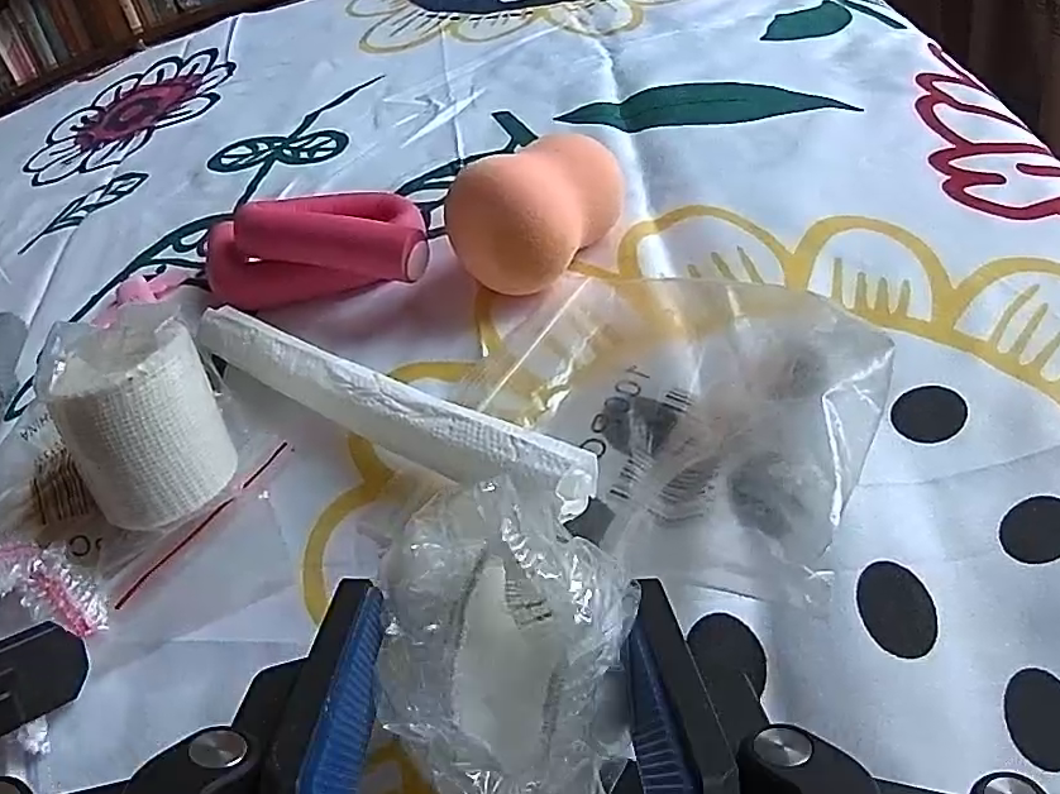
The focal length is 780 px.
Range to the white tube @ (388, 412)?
About 17.5 cm

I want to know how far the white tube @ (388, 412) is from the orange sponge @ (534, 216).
About 6.3 cm

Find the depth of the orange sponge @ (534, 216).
About 19.5 cm

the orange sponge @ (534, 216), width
About 3.5 cm

